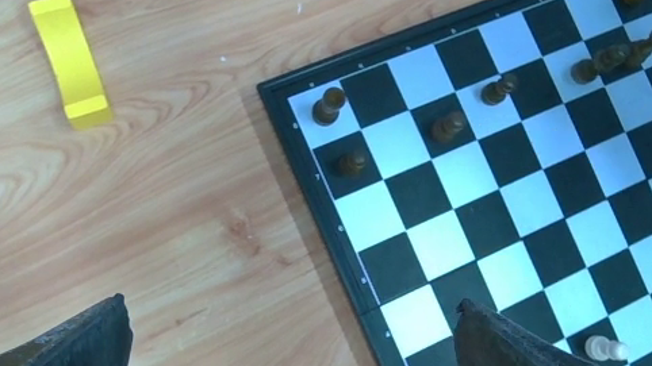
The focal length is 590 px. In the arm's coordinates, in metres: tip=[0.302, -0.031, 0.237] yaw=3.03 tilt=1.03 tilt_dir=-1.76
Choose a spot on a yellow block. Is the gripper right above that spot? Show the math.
Yellow block: at (53, 10)
Going straight down, the gripper lands at: (247, 318)
Gap right in the image ≈ -0.122 m
Gap up in the image ≈ 0.182 m
Image right, in the arm's axes = (cos(yaw), sin(yaw)) = (cos(3.03), sin(3.03)) = (-0.994, 0.111)
Image up, in the arm's axes = (-sin(yaw), cos(yaw)) = (-0.111, -0.994)
Move = gap right · image right + gap up · image up = -0.122 · (-0.994, 0.111) + 0.182 · (-0.111, -0.994) = (0.101, -0.194) m
Goal = tip + move = (0.302, -0.031) + (0.101, -0.194) = (0.403, -0.225) m
Length of the move = √(0.101² + (-0.194)²) = 0.219 m
Lined up (within 0.02 m)? 0.219 ≥ 0.02, so no
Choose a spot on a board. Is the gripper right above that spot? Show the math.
Board: at (579, 218)
Going straight down, the gripper lands at: (247, 318)
Gap right in the image ≈ 0.222 m
Gap up in the image ≈ 0.068 m
Image right, in the arm's axes = (cos(yaw), sin(yaw)) = (cos(3.03), sin(3.03)) = (-0.994, 0.111)
Image up, in the arm's axes = (-sin(yaw), cos(yaw)) = (-0.111, -0.994)
Move = gap right · image right + gap up · image up = 0.222 · (-0.994, 0.111) + 0.068 · (-0.111, -0.994) = (-0.228, -0.043) m
Goal = tip + move = (0.302, -0.031) + (-0.228, -0.043) = (0.074, -0.074) m
Length of the move = √((-0.228)² + (-0.043)²) = 0.232 m
Lined up (within 0.02 m)? 0.232 ≥ 0.02, so no
